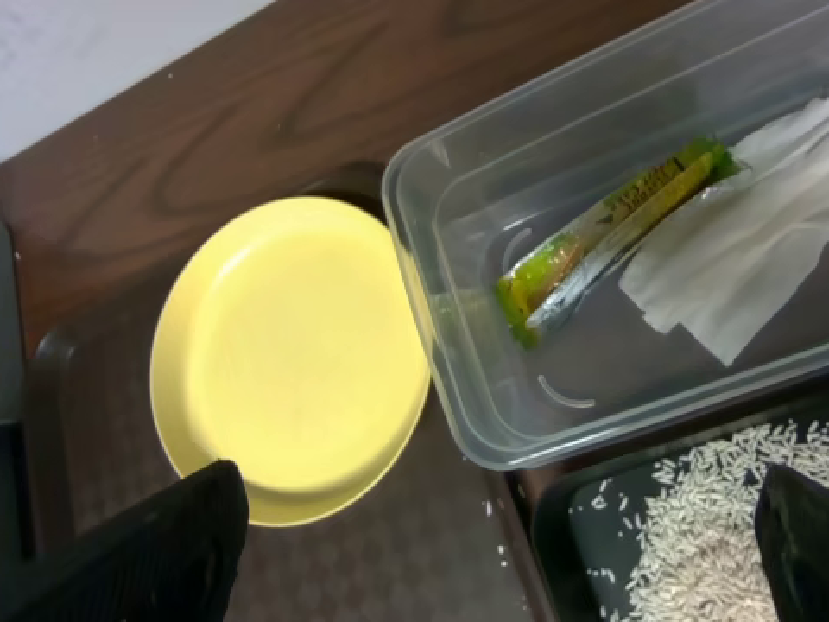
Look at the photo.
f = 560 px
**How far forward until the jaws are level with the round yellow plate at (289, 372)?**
0.214 meters

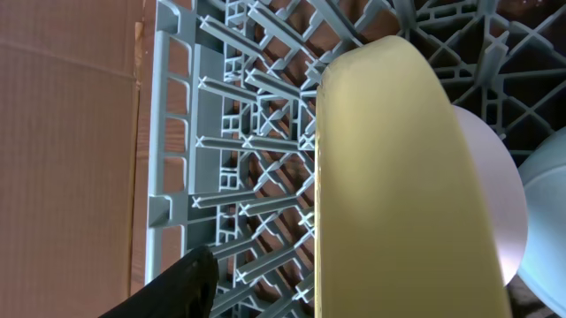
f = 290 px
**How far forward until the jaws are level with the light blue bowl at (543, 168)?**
0.053 meters

